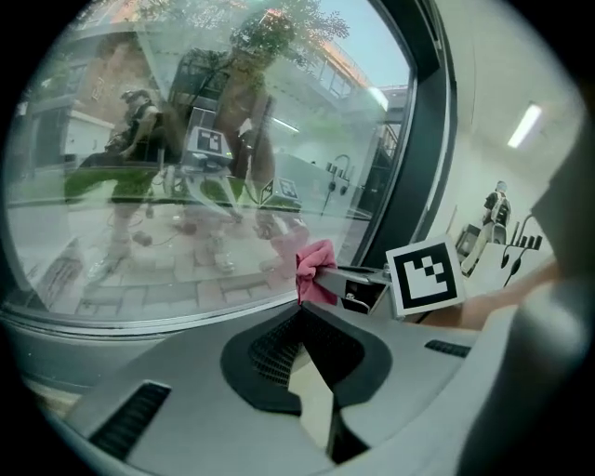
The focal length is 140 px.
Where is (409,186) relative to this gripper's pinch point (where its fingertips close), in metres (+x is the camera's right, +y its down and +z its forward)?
(0.289, -0.185, 0.200)

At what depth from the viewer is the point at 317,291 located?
21.3 centimetres

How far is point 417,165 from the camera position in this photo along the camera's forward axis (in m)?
0.286

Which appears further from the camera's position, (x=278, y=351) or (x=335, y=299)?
(x=335, y=299)

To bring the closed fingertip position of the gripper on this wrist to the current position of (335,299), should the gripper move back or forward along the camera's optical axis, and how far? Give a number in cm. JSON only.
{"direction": "forward", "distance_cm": 10.5}

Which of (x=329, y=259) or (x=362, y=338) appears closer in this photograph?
(x=362, y=338)

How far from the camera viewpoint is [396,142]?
31.0cm

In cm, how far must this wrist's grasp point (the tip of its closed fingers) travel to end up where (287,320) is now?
3.1

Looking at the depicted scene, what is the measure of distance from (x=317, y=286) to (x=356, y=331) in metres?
0.154

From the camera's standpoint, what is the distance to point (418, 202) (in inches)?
11.83

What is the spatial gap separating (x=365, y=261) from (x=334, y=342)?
1.272ft

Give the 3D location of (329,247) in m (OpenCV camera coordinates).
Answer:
(0.047, 0.020, 0.217)

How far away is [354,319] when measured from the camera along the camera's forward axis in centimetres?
7.5

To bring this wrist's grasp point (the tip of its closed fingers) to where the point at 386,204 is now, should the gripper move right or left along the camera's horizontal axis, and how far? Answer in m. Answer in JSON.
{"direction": "right", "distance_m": 0.238}

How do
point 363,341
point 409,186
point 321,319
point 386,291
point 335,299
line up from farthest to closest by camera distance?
point 409,186
point 335,299
point 386,291
point 321,319
point 363,341

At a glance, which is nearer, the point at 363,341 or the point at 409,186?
the point at 363,341

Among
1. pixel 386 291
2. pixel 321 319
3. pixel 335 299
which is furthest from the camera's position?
pixel 335 299

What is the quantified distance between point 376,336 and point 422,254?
9.6 centimetres

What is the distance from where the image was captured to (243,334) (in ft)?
0.198

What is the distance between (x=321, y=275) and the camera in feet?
0.667

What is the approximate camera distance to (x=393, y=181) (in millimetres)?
335

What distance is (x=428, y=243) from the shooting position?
0.339 feet

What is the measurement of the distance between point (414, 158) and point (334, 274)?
1.271ft

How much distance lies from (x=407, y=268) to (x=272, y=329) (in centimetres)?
12.6

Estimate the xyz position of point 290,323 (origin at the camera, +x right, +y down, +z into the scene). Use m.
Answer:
(-0.006, 0.059, 0.085)

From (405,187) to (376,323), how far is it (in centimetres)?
39.4

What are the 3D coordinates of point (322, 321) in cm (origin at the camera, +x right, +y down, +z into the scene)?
(1.4, 5.3, 7.7)
